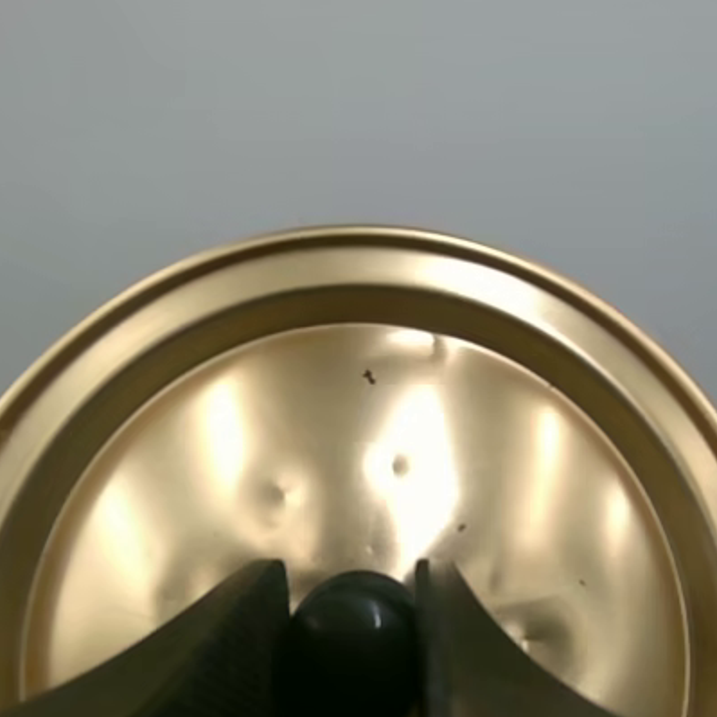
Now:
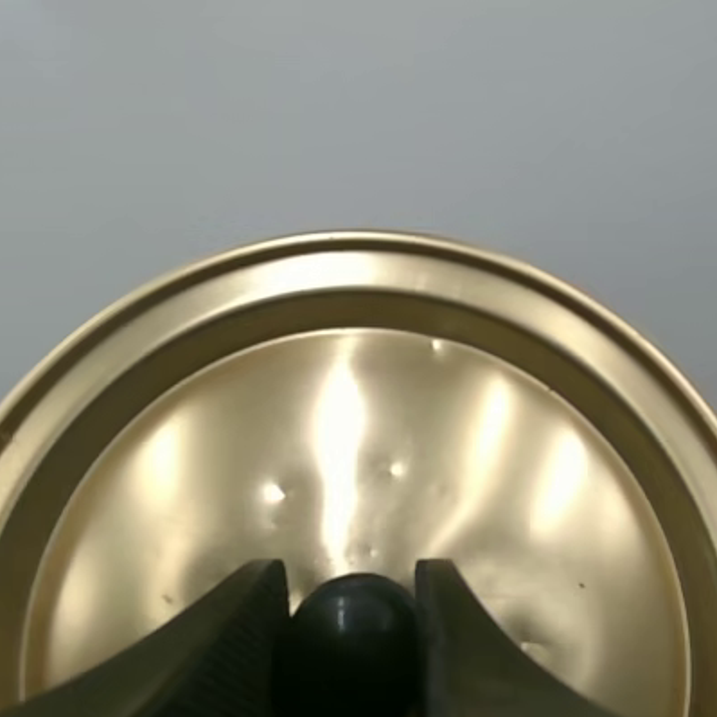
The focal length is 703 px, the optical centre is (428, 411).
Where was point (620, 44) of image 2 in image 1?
[439, 14]
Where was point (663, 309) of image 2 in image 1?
hidden
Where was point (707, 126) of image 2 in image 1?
[516, 128]
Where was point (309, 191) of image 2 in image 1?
[41, 99]
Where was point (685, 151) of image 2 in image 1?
[491, 150]
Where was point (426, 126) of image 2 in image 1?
[204, 53]
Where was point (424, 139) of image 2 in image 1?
[200, 68]
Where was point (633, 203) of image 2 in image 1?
[430, 195]
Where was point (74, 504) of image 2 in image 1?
moved
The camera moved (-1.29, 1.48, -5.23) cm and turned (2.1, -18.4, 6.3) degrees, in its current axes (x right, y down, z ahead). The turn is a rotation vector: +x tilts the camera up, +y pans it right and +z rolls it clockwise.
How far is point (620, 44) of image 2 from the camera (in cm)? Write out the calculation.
In image 1: (439, 14)
Lens distortion: small
Corrected for the turn = (439, 14) rotated by (-2.1, 18.4, -6.3) degrees = (626, 18)
Parallax in y = 18 − 44 = -26 px
Pixels from centre = 18 − 411 = -393 px
Depth = (focal length × move down − pixels from centre × move ahead) ÷ parallax = (703 × 1.48 − (-393) × (-5.23)) ÷ (-26) = (1040.44 − 2055.39) ÷ (-26) = -1014.95 ÷ (-26) = 39.0 cm
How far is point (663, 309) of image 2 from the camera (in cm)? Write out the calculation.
In image 1: hidden, so can't triangulate
Depth by eye ≈ 44.6 cm
